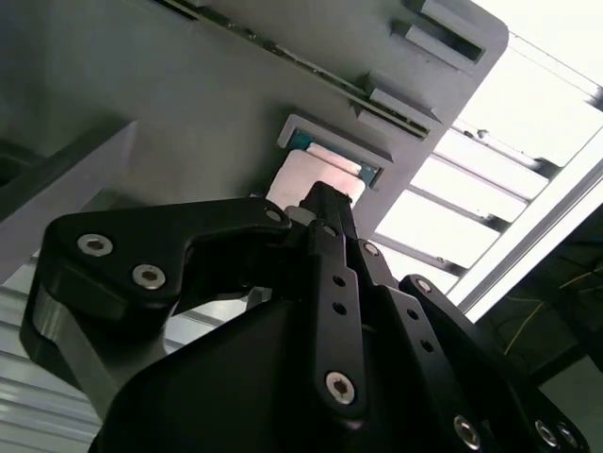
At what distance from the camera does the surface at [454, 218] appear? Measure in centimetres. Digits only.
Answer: 22
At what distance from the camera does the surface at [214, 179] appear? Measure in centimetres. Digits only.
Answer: 20
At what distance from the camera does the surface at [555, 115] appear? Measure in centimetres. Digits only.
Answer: 19
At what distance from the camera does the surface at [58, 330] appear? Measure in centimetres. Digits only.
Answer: 7
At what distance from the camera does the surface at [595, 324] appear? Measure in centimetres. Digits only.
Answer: 140
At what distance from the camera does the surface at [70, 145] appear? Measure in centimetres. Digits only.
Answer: 15
